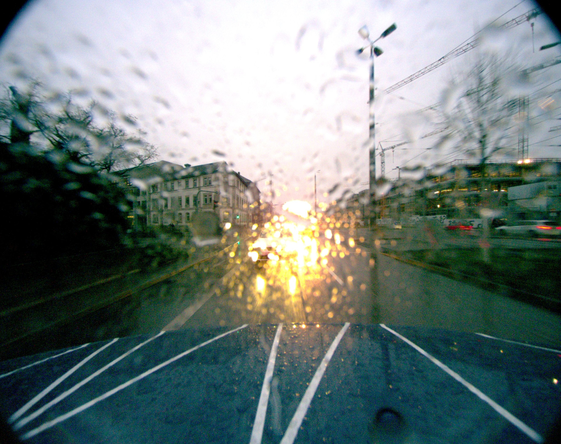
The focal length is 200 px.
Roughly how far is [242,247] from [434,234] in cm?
1559

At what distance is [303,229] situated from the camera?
855 inches

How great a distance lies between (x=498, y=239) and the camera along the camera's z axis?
1442cm

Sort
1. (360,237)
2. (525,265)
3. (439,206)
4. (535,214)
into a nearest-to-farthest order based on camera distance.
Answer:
(525,265) < (360,237) < (535,214) < (439,206)

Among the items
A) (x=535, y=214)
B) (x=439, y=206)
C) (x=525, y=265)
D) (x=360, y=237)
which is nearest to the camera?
(x=525, y=265)

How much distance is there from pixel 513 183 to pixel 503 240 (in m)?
64.9

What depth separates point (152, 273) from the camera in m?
6.67

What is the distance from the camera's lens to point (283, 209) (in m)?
7.52

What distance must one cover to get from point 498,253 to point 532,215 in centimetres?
4867

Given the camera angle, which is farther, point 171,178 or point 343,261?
point 171,178

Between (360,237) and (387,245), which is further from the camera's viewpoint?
(360,237)

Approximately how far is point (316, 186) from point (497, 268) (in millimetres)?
36810

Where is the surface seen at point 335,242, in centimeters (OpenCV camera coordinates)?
(422, 140, 1552)

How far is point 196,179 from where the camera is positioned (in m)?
43.6

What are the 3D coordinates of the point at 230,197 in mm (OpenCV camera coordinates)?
(-10784, -5640, 41846)

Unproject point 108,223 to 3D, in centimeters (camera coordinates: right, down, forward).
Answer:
(-527, -1, 599)

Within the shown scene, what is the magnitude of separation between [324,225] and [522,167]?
56587 millimetres

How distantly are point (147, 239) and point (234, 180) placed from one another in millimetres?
25298

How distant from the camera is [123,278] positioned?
5628mm

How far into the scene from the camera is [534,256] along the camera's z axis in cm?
782

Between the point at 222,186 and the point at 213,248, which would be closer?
the point at 213,248

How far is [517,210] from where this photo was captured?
4029 centimetres

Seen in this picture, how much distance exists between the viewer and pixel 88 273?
4619mm
